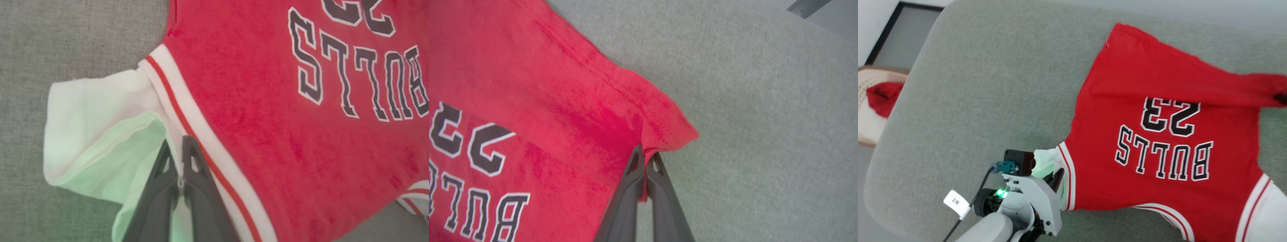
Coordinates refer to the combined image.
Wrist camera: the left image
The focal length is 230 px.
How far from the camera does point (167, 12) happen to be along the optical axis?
5.15 inches

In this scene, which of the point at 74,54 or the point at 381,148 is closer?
the point at 74,54

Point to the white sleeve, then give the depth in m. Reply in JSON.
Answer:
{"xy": [87, 101], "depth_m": 0.095}

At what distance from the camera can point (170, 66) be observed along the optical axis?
119 millimetres

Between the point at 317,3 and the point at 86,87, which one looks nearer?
the point at 86,87

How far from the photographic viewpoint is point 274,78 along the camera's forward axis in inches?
5.82

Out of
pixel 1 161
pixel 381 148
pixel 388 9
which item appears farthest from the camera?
pixel 388 9

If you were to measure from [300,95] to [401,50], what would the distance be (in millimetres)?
137

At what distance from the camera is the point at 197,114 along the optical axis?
119 millimetres

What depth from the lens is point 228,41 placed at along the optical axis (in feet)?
0.460

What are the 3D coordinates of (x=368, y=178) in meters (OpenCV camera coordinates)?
(0.092, 0.035, 0.149)

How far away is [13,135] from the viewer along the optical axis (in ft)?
0.308

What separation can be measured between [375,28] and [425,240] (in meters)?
0.182

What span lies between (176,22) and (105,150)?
0.084 metres

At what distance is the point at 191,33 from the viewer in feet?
0.431

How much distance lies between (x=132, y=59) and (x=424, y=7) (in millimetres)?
299

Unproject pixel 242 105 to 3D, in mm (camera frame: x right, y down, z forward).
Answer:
(16, -9, 134)

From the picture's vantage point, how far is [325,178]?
14.0cm
